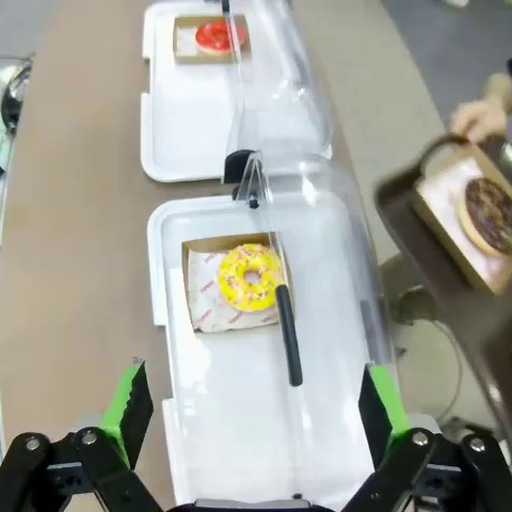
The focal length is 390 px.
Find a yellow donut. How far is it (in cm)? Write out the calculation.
Location: (250, 272)
Endpoints: (250, 243), (250, 312)
Size in pixels = 312 − 243 = 69 px
True size ≈ 9.4 cm
Distance from the camera = focal length × true size / size in pixels = 390 × 9.4 / 69 = 53.1 cm
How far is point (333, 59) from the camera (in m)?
1.851
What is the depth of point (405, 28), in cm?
203.2
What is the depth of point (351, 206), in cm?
57.2
